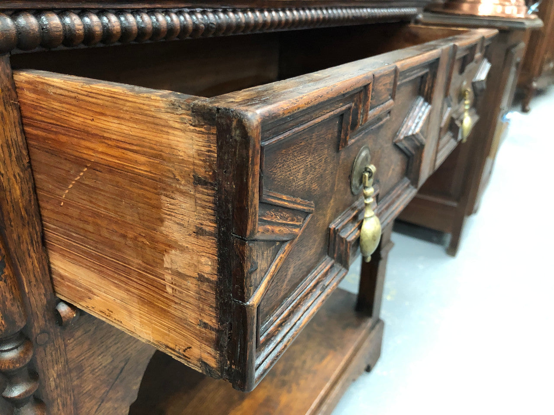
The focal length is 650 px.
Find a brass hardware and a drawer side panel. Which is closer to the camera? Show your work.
Brass hardware: at (369, 217), depth ~ 46.8 cm
Drawer side panel: at (127, 208), depth ~ 35.3 cm
Compare the depths: 35.3 < 46.8
Closer to the camera: drawer side panel
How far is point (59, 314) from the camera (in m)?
0.424
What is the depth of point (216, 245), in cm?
33.1
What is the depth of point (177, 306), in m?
0.361
